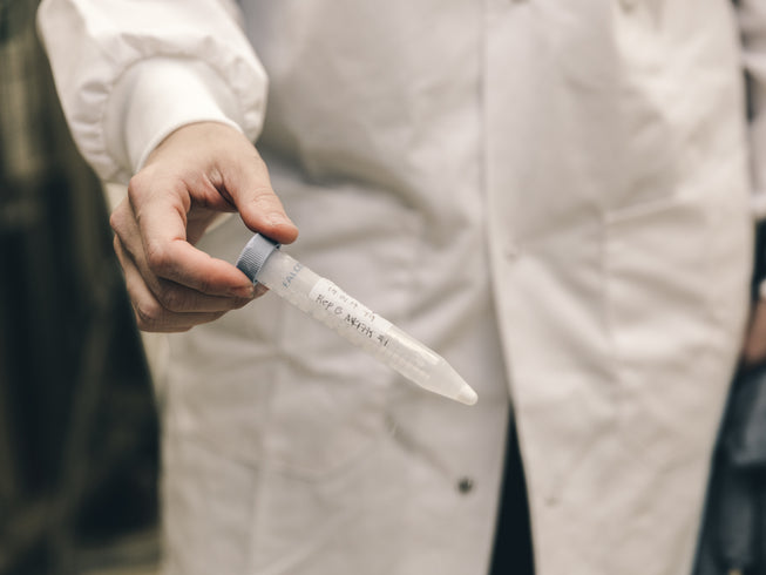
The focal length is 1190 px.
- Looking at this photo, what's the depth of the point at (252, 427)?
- 598 mm
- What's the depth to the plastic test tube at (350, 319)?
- 484 mm
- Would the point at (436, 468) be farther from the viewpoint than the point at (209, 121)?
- Yes
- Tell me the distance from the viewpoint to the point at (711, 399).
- 657 mm
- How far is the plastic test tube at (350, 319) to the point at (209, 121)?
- 103 mm
